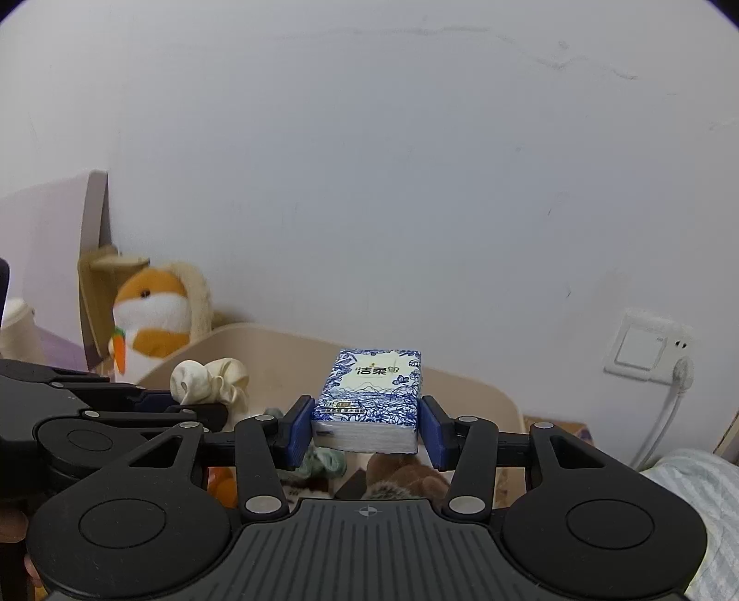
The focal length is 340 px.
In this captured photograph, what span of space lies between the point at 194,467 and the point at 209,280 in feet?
1.439

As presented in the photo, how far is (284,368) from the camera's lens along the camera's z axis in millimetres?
350

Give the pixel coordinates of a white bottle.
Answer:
[15,333]

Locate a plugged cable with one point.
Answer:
(682, 374)

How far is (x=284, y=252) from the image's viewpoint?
414 millimetres

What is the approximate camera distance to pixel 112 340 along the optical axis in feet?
0.997

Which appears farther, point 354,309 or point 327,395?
point 354,309

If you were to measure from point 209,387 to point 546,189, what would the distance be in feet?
1.207

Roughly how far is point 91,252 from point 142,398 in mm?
425

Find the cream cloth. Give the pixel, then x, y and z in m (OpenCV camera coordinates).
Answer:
(208, 379), at (-0.099, 0.034, 0.193)

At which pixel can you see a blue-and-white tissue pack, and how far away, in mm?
[372, 398], 137 mm

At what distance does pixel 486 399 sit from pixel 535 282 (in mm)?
164

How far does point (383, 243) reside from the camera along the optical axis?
385mm

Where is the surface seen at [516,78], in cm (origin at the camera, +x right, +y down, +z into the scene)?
(15.8, -26.2, 27.5)

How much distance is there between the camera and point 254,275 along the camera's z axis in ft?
1.430

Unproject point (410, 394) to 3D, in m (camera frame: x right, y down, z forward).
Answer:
(0.017, 0.029, 0.138)

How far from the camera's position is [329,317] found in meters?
0.438

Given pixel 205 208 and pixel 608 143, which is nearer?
pixel 608 143

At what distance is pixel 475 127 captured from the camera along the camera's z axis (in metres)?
0.310

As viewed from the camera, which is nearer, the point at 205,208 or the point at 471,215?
the point at 471,215

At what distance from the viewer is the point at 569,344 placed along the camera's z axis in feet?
1.256

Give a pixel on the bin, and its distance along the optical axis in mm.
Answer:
(471, 388), 292 mm
